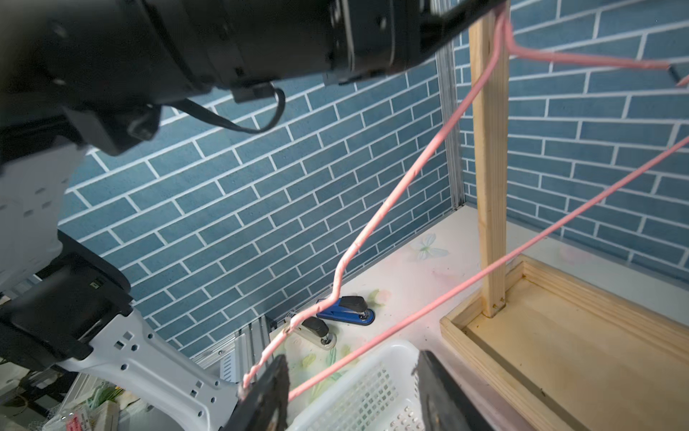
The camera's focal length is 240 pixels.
What's the along-axis gap between the gripper tips and the basket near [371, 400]?

17.0cm

Which way should you move, and how far in each direction, so you point directly at the basket?

Right: 3.7cm, then down: 32.6cm

